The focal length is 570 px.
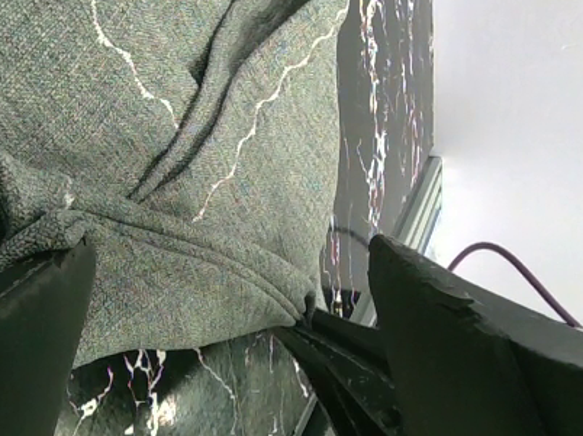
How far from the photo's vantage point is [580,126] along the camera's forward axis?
69.8 centimetres

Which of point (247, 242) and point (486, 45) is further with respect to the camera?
point (486, 45)

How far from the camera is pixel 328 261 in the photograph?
371 mm

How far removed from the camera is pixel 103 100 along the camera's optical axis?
158mm

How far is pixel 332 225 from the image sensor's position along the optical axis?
0.374 metres

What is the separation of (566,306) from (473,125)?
298 millimetres

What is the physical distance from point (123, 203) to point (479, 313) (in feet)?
0.349

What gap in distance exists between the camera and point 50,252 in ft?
0.398

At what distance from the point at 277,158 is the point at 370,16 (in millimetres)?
218

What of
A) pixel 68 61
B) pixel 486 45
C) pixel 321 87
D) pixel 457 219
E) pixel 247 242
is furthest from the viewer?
pixel 457 219

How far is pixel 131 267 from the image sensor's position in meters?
0.168

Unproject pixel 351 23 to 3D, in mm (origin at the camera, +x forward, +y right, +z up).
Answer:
(372, 40, 129)

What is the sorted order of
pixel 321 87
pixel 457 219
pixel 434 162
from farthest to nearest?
pixel 457 219
pixel 434 162
pixel 321 87

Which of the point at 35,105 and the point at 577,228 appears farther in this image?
the point at 577,228

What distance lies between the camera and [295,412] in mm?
343

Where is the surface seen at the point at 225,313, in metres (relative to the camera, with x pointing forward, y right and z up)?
(0.216, -0.025, -0.036)

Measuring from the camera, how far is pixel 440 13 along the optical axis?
2.213 feet

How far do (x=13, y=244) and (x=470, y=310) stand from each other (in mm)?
97

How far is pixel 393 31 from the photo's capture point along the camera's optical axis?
1.590ft

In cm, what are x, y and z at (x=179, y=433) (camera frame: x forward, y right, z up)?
(22.2, -4.4, -8.4)

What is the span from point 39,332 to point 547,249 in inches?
31.22

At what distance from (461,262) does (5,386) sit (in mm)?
810

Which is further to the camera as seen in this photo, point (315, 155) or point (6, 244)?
point (315, 155)
